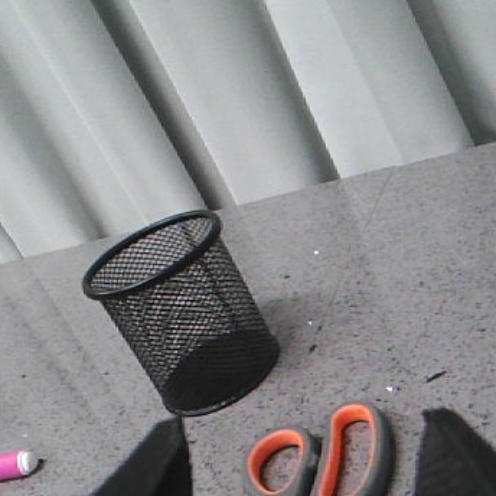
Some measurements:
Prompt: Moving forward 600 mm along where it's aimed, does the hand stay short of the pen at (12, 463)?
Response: No.

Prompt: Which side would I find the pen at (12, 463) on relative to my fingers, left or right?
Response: Left.

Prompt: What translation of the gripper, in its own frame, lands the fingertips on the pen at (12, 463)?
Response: Left: 180 mm / down: 194 mm / forward: 277 mm.

